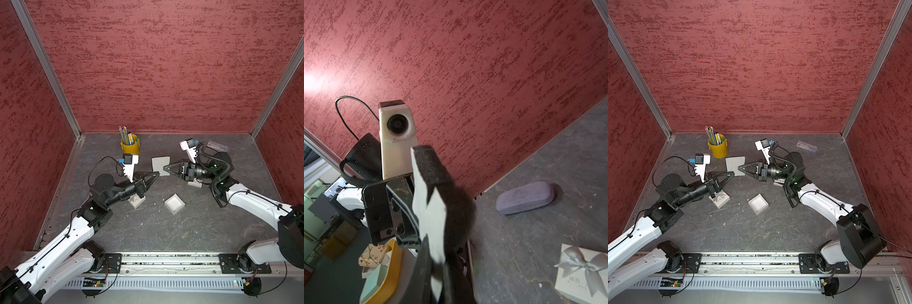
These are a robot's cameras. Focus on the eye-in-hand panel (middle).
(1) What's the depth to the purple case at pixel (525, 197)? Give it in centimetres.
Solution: 45.2 centimetres
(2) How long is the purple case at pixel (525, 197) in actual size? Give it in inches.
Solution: 6.1 inches
